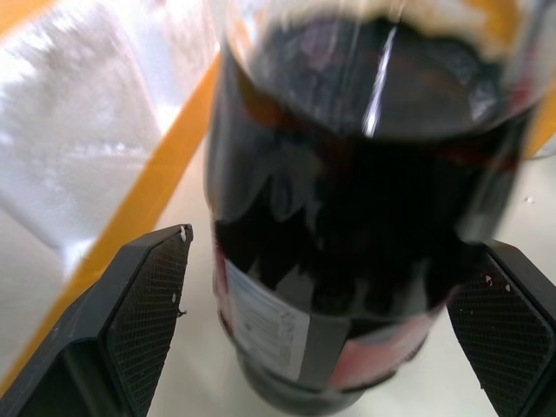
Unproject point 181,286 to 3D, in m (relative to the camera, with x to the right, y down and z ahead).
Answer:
(-0.025, 0.020, 0.090)

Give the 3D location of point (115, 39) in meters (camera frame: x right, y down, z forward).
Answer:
(-0.068, -0.071, 0.142)

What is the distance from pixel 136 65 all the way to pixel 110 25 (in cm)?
2.0

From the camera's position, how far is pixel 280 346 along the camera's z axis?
0.072 meters

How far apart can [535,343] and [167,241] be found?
79 millimetres

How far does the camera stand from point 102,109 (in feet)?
0.480

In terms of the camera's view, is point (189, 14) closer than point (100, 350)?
No

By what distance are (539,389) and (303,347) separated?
0.044 m

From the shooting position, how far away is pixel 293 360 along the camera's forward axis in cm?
7.3

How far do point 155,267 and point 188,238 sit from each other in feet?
0.072

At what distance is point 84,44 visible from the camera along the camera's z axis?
5.15 inches

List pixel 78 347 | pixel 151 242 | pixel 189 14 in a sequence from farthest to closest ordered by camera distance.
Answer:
pixel 189 14, pixel 151 242, pixel 78 347

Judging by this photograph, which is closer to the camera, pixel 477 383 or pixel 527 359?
pixel 527 359

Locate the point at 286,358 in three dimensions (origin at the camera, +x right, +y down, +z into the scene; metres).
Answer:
(0.002, 0.032, 0.074)

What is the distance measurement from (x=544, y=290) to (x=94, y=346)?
8.4cm

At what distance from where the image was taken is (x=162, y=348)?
7.7cm

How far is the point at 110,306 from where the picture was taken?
61mm

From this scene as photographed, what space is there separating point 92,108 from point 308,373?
13.3 cm

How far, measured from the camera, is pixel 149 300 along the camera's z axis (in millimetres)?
72

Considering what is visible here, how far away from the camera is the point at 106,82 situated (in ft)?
0.473

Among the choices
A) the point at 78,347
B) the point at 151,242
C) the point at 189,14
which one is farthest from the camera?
the point at 189,14

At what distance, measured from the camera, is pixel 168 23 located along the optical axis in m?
0.165

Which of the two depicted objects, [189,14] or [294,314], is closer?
[294,314]
